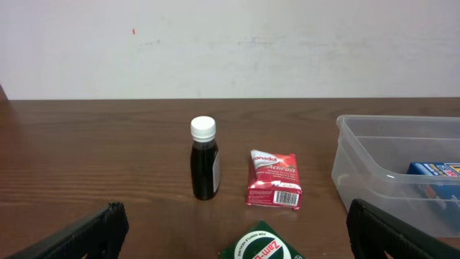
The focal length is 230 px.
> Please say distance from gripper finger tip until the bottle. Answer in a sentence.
I estimate 20.1 cm.
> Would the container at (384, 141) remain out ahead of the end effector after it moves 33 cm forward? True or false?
False.
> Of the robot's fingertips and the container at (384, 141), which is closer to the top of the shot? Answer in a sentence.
The container at (384, 141) is nearer the top of the shot than the robot's fingertips.
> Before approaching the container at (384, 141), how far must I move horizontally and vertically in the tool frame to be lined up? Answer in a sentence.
It's 20.3 cm to the right and 7.7 cm down.
